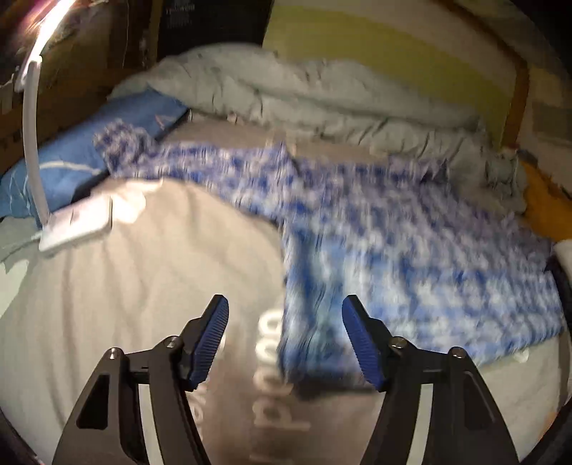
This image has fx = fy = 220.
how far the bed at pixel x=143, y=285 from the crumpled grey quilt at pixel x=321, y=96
62.2 centimeters.
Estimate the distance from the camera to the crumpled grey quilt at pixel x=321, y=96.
52.6 centimeters.
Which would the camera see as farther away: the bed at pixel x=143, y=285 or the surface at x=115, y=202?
The surface at x=115, y=202.
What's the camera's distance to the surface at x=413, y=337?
16.4 centimeters.
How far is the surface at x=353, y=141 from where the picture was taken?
58.9 centimeters.
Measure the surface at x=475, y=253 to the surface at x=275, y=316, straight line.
36.1 centimeters.
